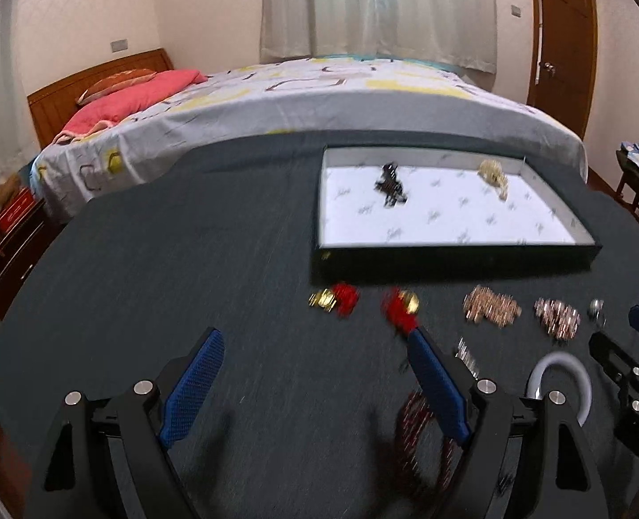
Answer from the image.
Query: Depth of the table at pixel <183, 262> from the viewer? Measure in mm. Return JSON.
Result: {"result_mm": 255}
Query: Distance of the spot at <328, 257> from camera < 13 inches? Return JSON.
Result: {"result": true}
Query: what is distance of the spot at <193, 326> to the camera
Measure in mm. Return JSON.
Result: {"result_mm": 201}
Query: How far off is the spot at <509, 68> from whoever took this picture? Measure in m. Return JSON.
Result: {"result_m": 1.30}
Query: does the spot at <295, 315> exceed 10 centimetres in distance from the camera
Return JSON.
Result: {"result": true}
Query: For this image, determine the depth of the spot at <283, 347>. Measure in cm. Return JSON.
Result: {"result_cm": 19}
